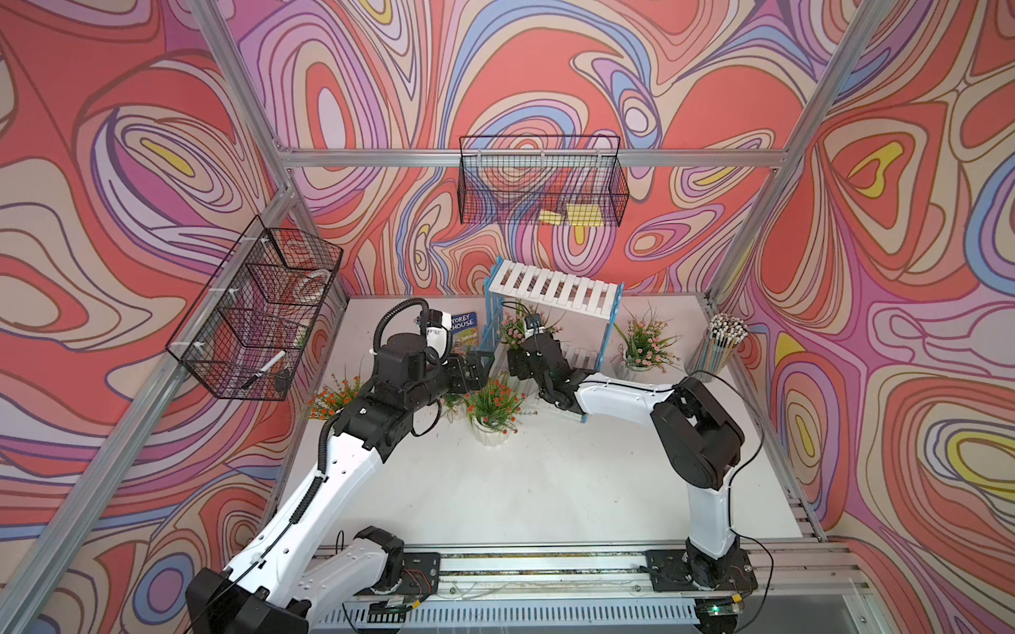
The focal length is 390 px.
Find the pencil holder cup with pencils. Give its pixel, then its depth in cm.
(721, 334), 90.3 cm
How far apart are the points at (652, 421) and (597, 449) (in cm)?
40.1
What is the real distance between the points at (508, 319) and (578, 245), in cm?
38.5
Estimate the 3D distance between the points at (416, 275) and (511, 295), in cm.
46.0
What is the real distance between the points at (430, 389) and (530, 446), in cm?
39.8
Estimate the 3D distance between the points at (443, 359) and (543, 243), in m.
0.634
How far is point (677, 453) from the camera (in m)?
0.524
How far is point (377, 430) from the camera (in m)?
0.503
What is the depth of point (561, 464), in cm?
89.9
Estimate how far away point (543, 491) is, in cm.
85.0
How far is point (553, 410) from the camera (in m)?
0.955
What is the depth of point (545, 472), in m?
0.889
